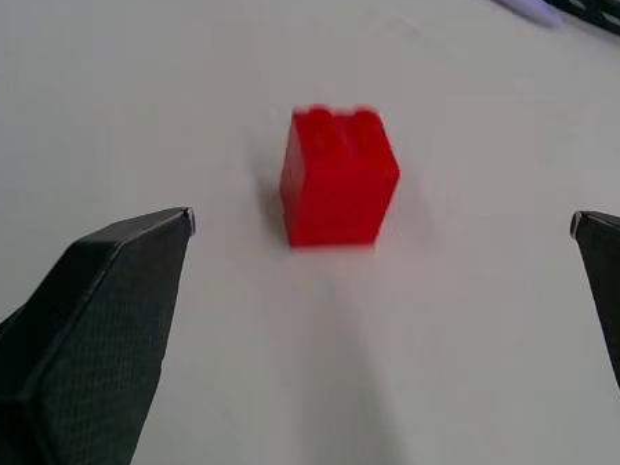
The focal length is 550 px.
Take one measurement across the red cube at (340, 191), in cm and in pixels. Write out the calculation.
Physical size: about 4.7 cm
Edge pixels: (340, 111), (340, 246)
Size in pixels = 246 - 111 = 135 px
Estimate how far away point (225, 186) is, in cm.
20.5
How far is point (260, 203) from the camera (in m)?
0.203
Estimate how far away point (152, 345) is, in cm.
8.1
